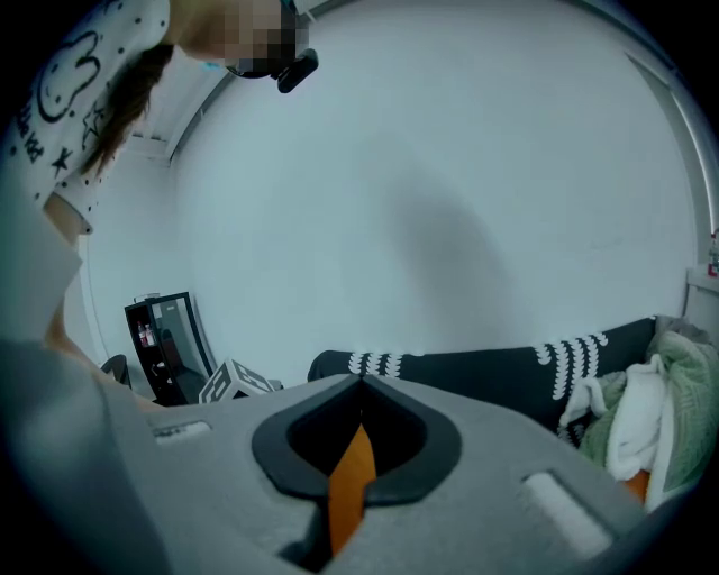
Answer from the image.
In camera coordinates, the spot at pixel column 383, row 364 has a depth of 0.496 m.
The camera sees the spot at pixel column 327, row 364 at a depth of 0.596 m.
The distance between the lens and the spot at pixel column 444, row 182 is 0.397 m.
